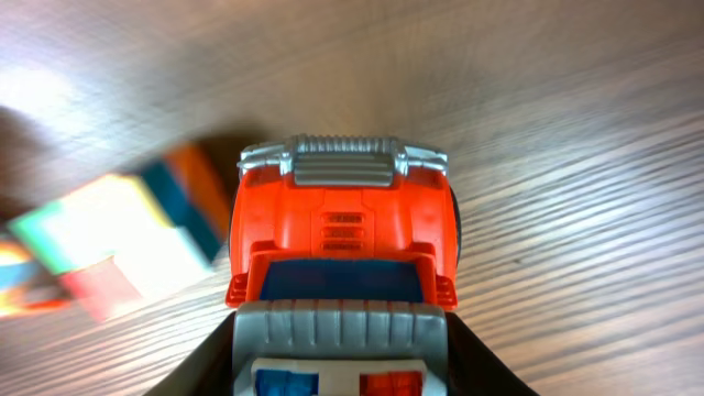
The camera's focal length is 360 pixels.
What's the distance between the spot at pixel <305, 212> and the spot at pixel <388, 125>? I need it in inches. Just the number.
4

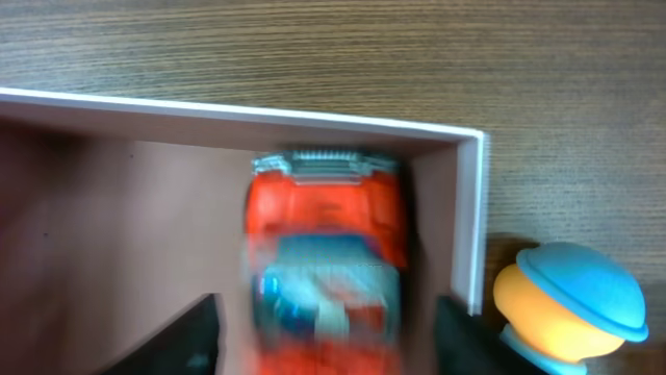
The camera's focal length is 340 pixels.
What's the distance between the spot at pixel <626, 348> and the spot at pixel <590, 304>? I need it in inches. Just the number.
3

